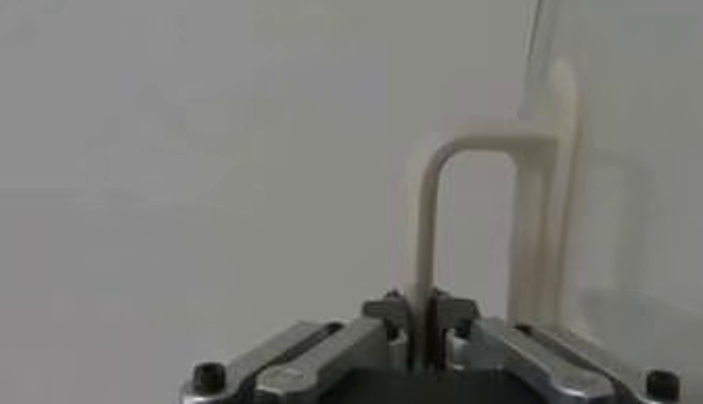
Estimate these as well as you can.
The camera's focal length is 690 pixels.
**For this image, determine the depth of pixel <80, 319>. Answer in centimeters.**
I'd say 57.9 cm.

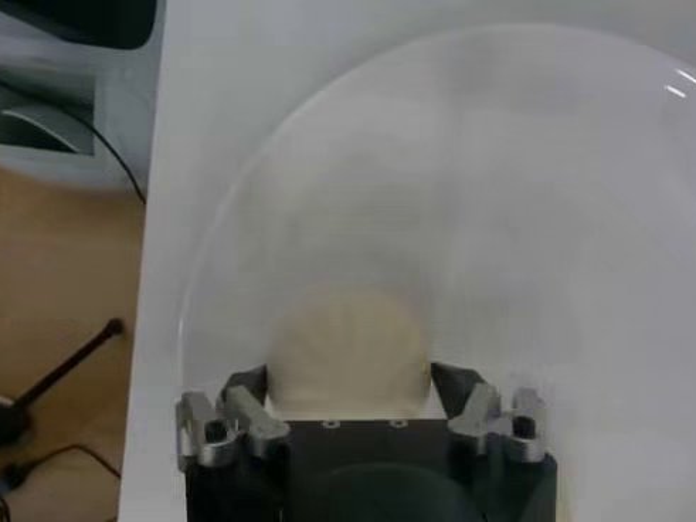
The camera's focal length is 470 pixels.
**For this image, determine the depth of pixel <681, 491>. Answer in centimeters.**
I'd say 24.5 cm.

